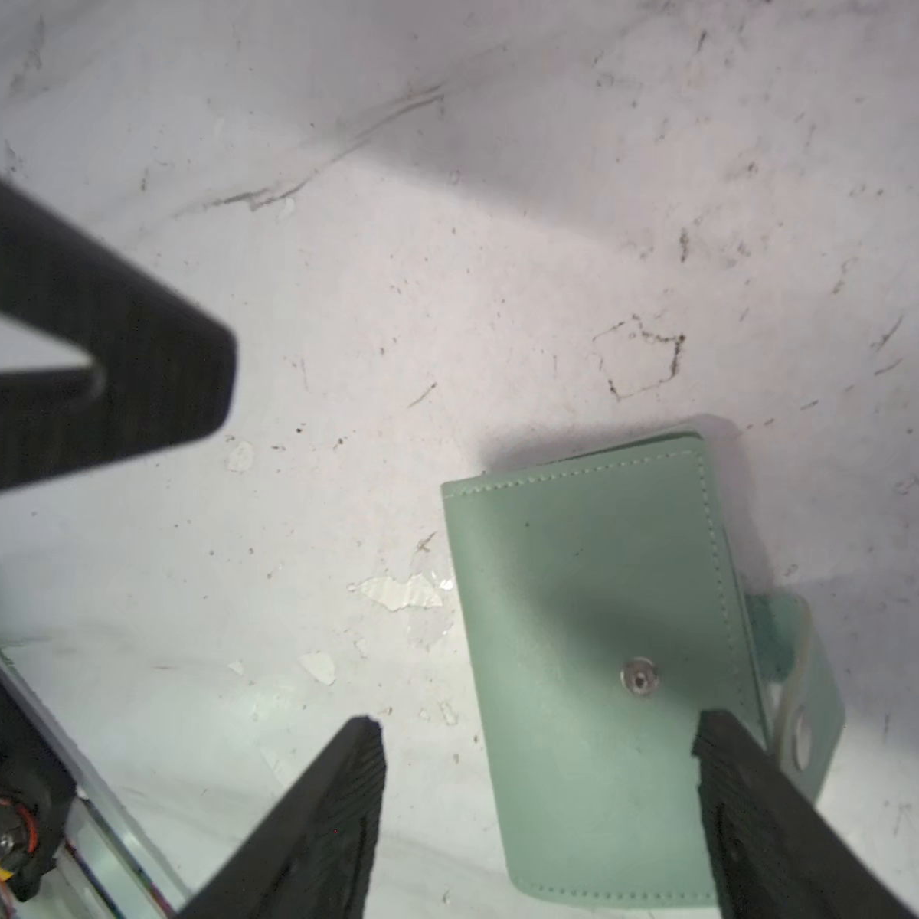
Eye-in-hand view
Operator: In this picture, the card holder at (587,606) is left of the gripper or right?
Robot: Right, judging by the image.
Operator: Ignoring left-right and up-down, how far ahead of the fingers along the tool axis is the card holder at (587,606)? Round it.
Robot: Looks like 3 cm.
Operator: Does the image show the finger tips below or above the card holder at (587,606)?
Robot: The finger tips appear below the card holder at (587,606) in the image.
